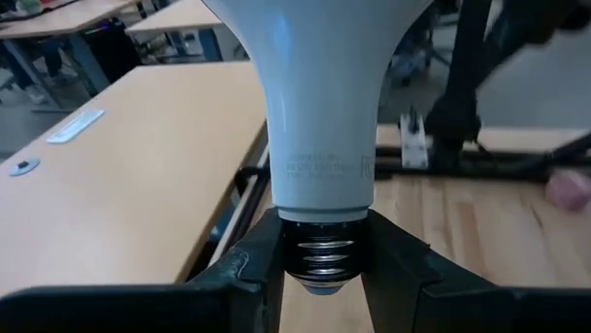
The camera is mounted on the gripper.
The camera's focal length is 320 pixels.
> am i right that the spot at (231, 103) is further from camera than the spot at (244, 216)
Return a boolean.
true
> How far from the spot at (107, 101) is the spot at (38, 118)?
approximately 2.569 m
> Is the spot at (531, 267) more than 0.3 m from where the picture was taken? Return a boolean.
true
